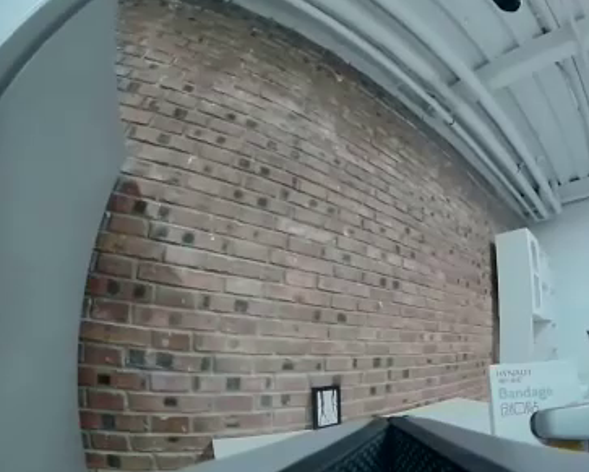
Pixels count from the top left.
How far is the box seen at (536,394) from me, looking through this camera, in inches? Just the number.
4.1
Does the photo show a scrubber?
nope
